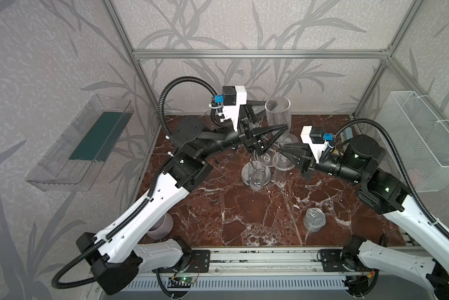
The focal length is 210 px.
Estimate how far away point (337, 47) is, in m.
0.976
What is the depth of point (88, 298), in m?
0.688
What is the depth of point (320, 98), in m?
1.207
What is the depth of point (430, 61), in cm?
78.2
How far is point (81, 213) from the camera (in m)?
0.707
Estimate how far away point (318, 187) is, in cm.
94.4
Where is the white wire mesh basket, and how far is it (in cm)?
(434, 158), 61.6 cm
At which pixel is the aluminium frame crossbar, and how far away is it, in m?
(137, 54), 0.959 m
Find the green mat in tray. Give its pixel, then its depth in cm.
(103, 135), 65.4 cm
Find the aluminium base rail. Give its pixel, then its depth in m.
(257, 270), 0.742 m
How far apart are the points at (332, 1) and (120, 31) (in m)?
0.878
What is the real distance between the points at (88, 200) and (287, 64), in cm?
100.4
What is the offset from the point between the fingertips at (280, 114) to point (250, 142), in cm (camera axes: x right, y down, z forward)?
-6.8, 6.3, -3.5
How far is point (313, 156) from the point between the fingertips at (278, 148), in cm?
10.4
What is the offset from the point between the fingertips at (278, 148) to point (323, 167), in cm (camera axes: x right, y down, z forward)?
9.8, 4.1, -5.9
